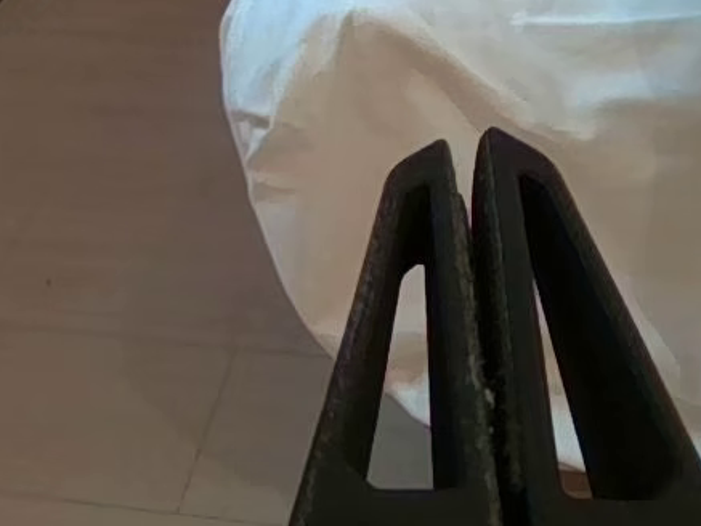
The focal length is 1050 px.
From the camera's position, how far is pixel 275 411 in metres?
0.93

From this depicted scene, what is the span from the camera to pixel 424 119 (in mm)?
473

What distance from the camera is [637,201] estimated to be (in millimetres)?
474

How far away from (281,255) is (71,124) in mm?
793

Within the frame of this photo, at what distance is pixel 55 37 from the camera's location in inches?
55.59

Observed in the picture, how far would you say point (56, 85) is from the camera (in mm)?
1325

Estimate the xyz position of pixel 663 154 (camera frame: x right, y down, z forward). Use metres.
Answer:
(0.140, -0.048, 0.458)

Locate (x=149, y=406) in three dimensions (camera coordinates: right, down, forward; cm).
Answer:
(-17.7, 12.8, 94.3)

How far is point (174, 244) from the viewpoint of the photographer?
109.9 centimetres

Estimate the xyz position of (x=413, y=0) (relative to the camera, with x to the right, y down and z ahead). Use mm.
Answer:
(29, -115, 454)

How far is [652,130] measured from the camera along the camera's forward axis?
17.87 inches

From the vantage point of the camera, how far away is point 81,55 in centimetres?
137.5

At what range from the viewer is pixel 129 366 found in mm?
979

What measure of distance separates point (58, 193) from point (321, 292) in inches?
27.45

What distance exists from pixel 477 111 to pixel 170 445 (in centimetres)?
54.4
